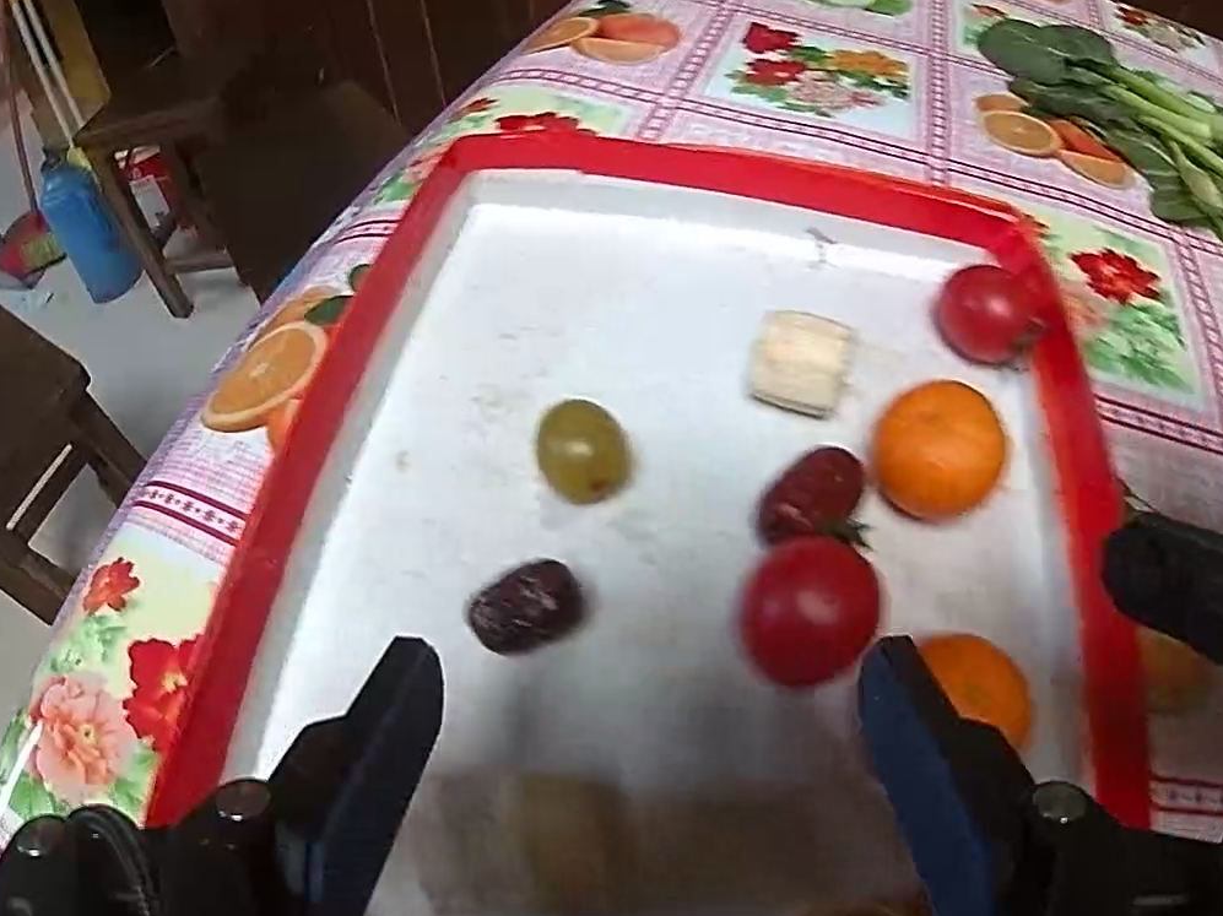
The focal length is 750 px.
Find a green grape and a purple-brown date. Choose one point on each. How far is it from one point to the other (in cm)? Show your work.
Green grape: at (582, 448), depth ~ 17.8 cm
Purple-brown date: at (526, 603), depth ~ 15.9 cm
Offset across the image ~ 3.5 cm
Depth offset = 17.8 - 15.9 = 1.9 cm
Distance = sqrt(offset across the image**2 + depth offset**2) = sqrt(3.5**2 + 1.9**2) = 4.0 cm
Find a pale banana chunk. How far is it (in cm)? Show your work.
Position in the image: (800, 362)
Edges: (751, 347), (849, 378)
Span in the image = sqrt((849 - 751)**2 + (378 - 347)**2) = 103 px
Physical span ~ 2.7 cm
Distance = focal length * physical span / span in the image = 750 * 2.7 / 103 = 19.7 cm
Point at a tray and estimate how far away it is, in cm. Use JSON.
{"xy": [1070, 393], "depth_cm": 18.8}
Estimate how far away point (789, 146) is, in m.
0.293
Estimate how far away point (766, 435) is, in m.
0.203
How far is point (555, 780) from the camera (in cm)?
12.6
